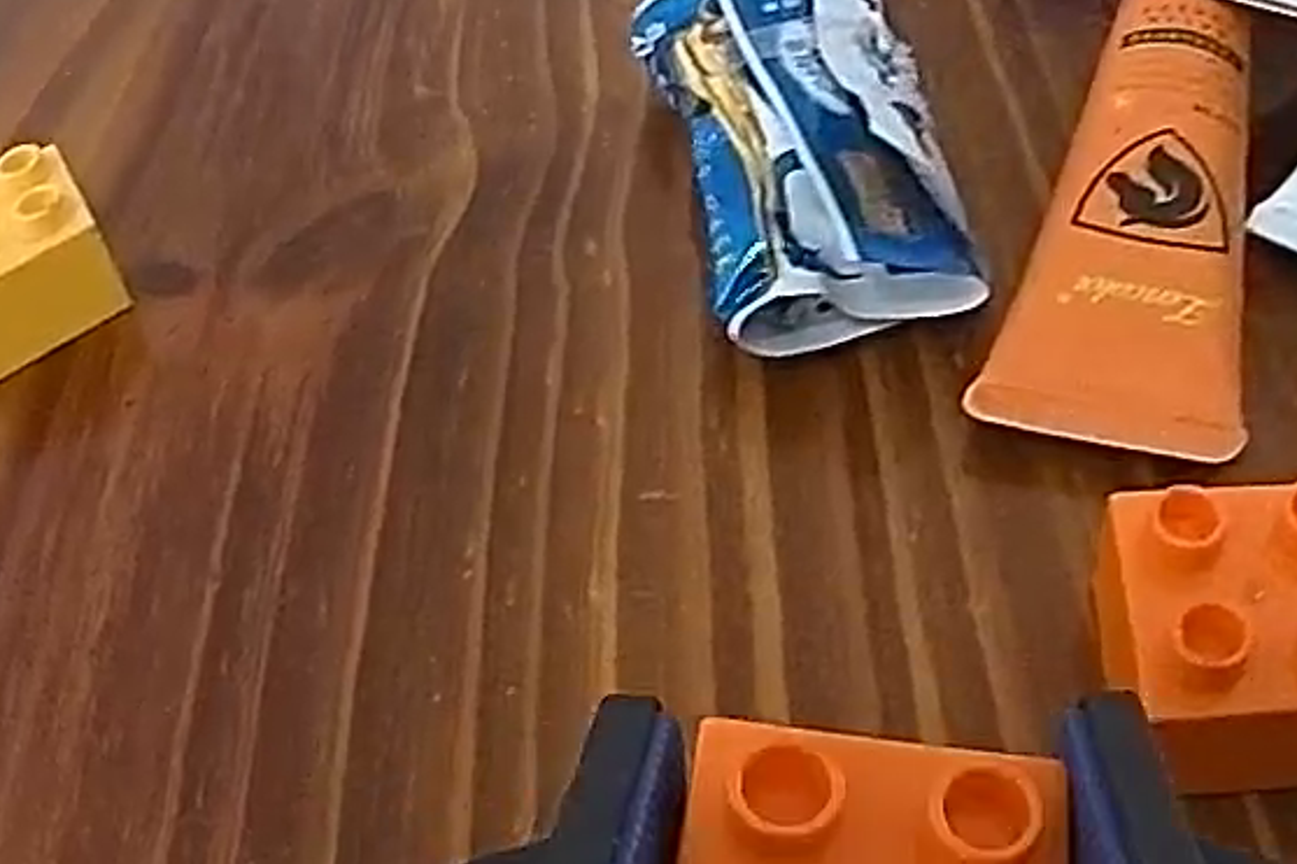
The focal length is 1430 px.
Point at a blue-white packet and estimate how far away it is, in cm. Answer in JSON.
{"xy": [832, 217], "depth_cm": 19.2}
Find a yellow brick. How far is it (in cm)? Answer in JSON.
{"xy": [17, 271], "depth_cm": 20.0}
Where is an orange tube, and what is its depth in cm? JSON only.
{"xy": [1116, 343], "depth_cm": 19.1}
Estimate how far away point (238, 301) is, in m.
0.219
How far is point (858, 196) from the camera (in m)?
0.196
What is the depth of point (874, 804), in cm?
10.6
